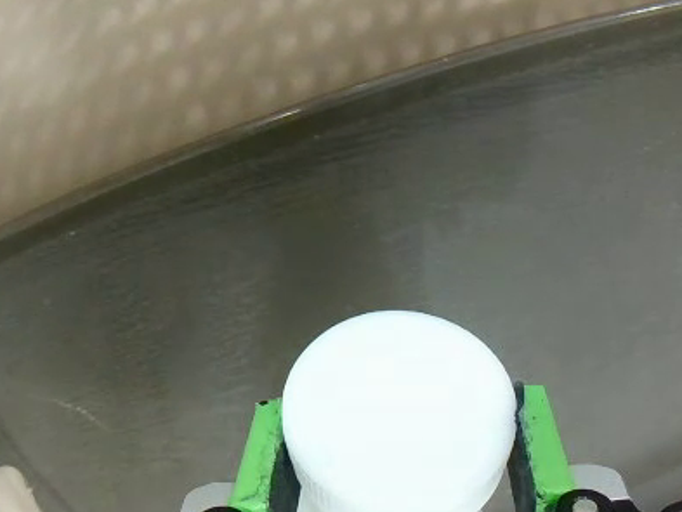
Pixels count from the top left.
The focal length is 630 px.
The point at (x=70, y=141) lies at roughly 196 millimetres from the camera.
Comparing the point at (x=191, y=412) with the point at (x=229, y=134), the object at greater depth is the point at (x=191, y=412).
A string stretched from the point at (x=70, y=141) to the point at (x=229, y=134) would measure 56 millimetres.
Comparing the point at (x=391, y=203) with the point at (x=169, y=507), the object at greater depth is the point at (x=169, y=507).
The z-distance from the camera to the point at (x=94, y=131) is 196 millimetres.
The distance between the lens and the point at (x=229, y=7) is 183 millimetres.
